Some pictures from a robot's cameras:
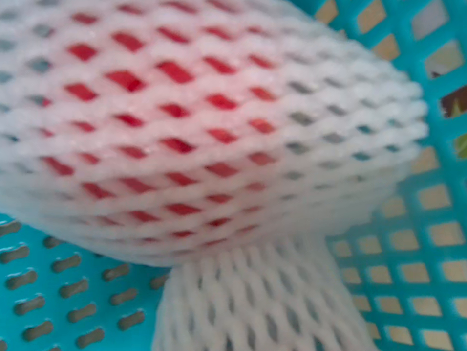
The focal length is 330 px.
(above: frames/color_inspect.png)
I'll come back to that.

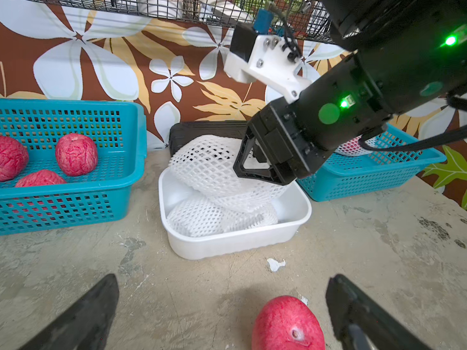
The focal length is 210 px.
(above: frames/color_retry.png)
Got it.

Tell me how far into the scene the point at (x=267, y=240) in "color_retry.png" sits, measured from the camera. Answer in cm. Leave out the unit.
34.7
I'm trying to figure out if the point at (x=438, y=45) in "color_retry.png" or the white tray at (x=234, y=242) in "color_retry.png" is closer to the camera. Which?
point at (x=438, y=45) in "color_retry.png"
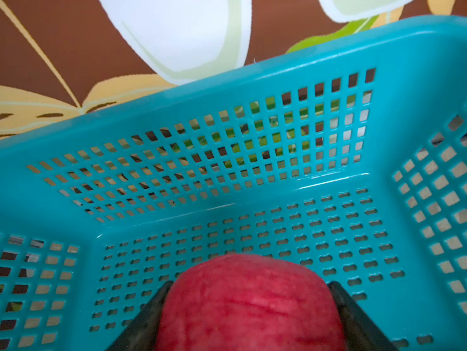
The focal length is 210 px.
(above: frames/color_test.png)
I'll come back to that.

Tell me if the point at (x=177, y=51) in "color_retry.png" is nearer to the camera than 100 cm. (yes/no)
yes
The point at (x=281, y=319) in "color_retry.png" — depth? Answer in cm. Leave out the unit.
22.5
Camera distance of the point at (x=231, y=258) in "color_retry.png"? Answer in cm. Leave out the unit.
34.1
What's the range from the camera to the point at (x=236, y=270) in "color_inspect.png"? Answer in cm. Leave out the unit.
8.4
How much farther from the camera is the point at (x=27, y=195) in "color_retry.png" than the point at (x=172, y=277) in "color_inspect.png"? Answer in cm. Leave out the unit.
14.4
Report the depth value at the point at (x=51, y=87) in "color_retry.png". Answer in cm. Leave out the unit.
40.5
